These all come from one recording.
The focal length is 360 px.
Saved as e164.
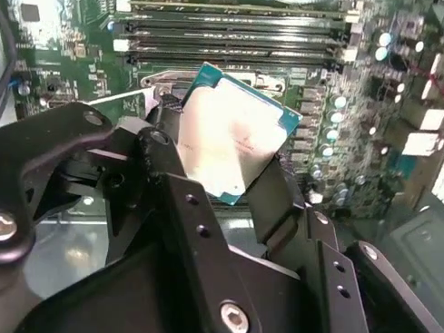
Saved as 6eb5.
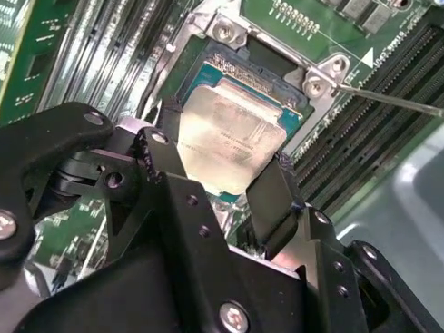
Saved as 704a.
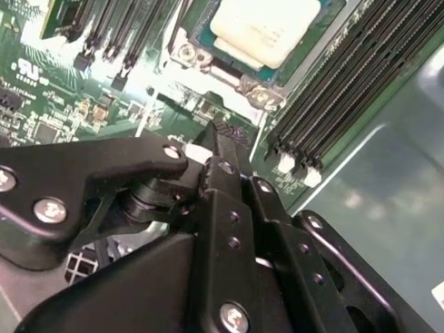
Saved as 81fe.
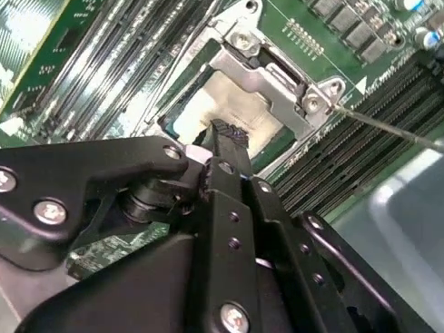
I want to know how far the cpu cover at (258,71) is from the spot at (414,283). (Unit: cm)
11.5 cm

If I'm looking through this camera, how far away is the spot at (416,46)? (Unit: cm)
16.7 cm

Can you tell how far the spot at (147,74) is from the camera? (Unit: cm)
16.6 cm

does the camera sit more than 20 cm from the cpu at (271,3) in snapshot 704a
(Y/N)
N

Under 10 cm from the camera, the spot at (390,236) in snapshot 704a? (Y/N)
N

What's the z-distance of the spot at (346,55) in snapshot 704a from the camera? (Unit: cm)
19.4 cm

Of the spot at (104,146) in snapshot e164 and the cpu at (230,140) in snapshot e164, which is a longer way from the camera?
the cpu at (230,140) in snapshot e164

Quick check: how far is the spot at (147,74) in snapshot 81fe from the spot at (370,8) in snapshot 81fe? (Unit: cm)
10.2 cm

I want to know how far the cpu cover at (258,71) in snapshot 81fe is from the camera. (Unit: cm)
16.3 cm

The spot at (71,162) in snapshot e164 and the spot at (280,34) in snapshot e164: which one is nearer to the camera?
the spot at (71,162) in snapshot e164

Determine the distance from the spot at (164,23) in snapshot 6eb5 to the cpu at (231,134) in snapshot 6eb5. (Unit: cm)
5.2 cm

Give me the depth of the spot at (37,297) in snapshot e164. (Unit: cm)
6.0 cm

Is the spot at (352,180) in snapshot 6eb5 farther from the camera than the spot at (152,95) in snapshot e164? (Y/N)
N

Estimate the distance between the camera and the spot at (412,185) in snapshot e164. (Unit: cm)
29.3 cm

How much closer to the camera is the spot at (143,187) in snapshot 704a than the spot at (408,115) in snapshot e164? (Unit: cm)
16.5 cm

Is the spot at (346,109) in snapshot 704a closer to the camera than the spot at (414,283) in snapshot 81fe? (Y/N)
N

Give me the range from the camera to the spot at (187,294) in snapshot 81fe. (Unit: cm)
7.1 cm

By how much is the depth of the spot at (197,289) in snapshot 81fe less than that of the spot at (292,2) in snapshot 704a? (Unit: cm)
10.4 cm

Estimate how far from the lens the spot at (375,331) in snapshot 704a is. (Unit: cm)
9.7 cm

